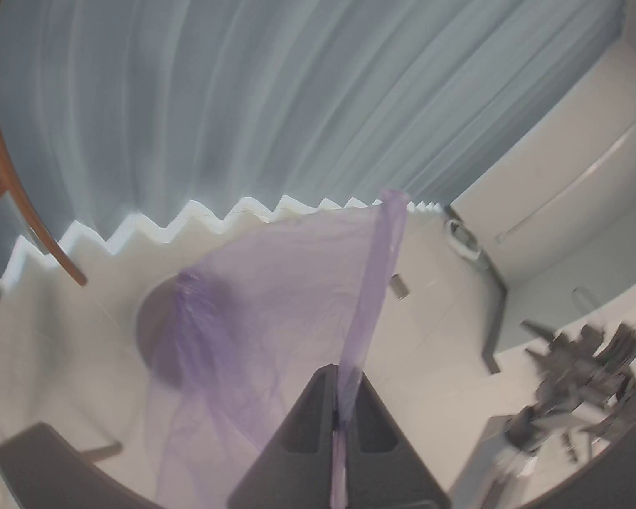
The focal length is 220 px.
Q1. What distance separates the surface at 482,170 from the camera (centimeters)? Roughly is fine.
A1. Close to 156 cm.

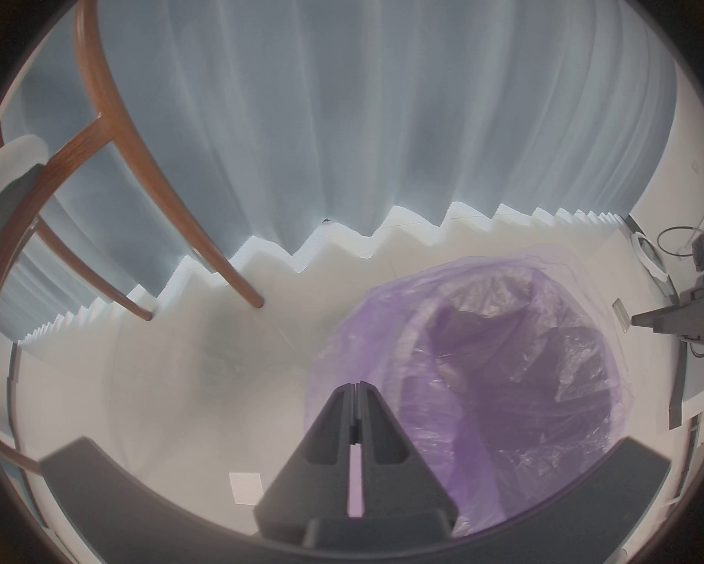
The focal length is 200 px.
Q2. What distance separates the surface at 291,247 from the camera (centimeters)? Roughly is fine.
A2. Close to 44 cm.

